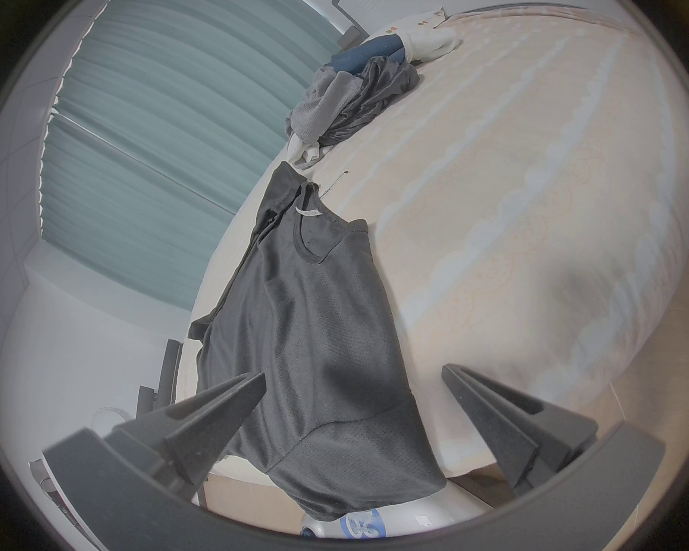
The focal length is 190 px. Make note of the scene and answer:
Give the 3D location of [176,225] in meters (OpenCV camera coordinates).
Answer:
(-1.580, -0.471, 1.435)

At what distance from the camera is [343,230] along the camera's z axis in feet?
0.58

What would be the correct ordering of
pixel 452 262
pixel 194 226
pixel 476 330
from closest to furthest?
pixel 476 330, pixel 452 262, pixel 194 226

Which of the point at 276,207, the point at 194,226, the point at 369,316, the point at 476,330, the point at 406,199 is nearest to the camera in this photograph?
the point at 476,330

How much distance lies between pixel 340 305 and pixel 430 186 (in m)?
0.11

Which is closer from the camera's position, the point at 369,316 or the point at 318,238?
the point at 369,316

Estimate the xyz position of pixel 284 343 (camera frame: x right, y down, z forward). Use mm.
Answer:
(-57, 65, 175)

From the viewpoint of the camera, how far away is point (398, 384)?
0.09 m

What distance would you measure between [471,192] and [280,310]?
0.20 meters

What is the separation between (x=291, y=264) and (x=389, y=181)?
14.2 centimetres

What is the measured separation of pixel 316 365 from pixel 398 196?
0.481 feet

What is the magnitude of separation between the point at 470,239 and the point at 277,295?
0.20 metres

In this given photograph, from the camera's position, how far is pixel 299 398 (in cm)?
13.3

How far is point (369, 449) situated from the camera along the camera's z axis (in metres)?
0.08

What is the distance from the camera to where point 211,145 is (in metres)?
1.13

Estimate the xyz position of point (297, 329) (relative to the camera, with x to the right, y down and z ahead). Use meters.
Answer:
(-0.043, 0.049, 0.171)

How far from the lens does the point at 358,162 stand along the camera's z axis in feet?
0.75

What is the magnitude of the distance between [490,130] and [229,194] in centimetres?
182.0

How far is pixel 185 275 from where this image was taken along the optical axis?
1.82 meters

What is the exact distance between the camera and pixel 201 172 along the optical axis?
48.42 inches

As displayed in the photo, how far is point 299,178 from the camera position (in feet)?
1.00

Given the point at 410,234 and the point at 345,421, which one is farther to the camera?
the point at 410,234
